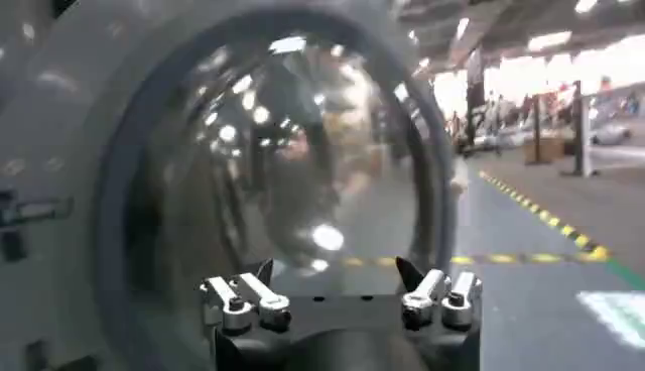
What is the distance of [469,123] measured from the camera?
707.6 centimetres

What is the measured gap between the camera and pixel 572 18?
247.91 inches

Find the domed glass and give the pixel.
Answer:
(283, 171)

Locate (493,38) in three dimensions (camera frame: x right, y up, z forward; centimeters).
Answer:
(349.0, 310.2, 678.5)

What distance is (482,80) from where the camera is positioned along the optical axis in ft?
22.659

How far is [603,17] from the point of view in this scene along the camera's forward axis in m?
6.136

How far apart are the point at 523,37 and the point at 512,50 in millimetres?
297

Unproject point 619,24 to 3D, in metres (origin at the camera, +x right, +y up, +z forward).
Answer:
(5.405, 3.016, 6.066)

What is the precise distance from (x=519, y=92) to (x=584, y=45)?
1319mm

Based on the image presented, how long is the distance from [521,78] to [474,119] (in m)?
1.157

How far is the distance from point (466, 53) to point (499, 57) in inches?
25.76

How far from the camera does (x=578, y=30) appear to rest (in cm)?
628.6

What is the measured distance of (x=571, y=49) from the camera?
6.359 meters

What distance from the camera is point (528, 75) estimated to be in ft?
21.620

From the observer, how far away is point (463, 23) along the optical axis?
6926mm
